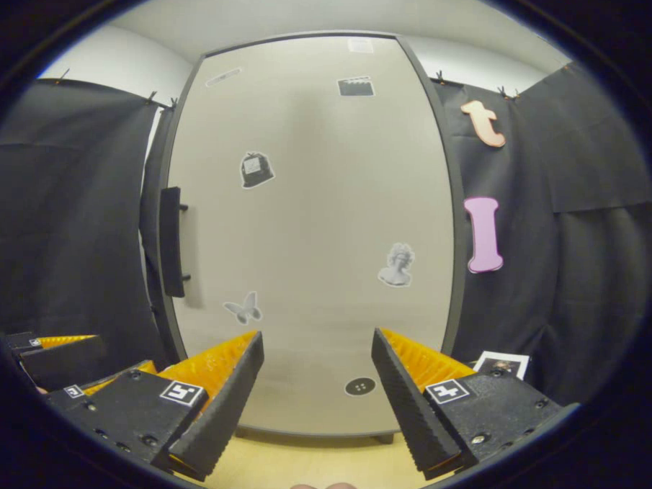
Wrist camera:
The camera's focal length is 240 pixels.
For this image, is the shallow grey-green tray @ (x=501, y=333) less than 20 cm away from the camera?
This photo doesn't show any shallow grey-green tray.

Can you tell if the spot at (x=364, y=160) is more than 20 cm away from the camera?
Yes.

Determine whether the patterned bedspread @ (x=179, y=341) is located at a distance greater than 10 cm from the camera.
There isn't a patterned bedspread in this view.

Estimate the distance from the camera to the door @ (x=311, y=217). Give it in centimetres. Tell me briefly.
Measured from the camera, the door @ (x=311, y=217) is 29.6 cm away.

